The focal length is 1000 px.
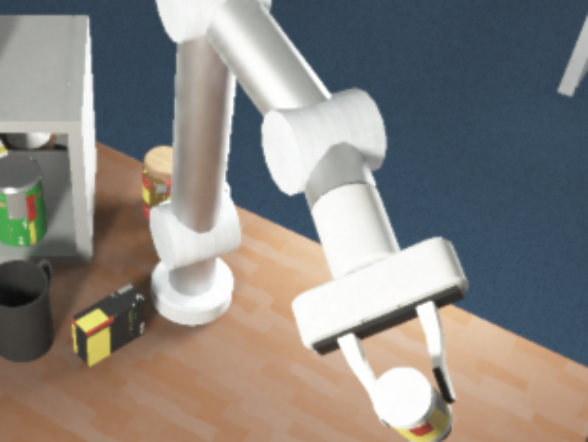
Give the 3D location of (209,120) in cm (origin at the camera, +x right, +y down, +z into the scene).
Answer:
(-9.0, -10.7, 107.1)

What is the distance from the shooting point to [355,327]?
0.871 m

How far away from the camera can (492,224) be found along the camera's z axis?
2.786 metres

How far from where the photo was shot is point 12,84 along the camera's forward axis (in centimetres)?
120.4

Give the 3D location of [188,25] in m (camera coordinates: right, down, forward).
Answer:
(-0.100, -0.184, 0.952)

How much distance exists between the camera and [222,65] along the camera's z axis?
1023 millimetres

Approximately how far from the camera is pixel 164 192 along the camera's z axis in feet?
4.483

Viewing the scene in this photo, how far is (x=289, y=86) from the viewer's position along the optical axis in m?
0.947

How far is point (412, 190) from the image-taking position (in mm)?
2847

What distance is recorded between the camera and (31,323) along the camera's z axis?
1.177 meters

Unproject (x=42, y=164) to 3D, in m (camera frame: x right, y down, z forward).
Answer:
(-0.369, -0.085, 1.451)

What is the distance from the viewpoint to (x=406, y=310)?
861 mm
